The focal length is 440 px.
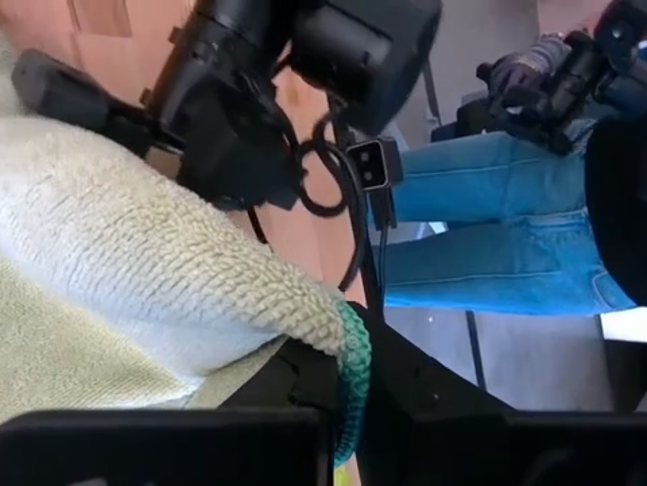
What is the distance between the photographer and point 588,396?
10.125 ft

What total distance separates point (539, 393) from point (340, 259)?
2598 millimetres

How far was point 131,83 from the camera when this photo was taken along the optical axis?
30.1 cm

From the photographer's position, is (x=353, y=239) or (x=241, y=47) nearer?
(x=241, y=47)

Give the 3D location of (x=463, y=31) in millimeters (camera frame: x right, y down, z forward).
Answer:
(703, -1066, 2232)

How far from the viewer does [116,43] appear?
296mm

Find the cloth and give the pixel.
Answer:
[73,243]

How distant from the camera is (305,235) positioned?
1.307 feet

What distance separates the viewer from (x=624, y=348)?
3.667m

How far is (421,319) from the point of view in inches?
72.74

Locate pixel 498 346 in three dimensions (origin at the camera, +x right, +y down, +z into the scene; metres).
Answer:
(0.889, 0.527, 2.253)

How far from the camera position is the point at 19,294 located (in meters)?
0.225

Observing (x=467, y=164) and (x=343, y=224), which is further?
(x=467, y=164)

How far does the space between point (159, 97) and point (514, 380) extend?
2.526 meters

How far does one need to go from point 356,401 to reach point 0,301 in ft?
0.735

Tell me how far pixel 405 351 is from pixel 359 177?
343mm

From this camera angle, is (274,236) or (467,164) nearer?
(274,236)

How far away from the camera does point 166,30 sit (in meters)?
0.321
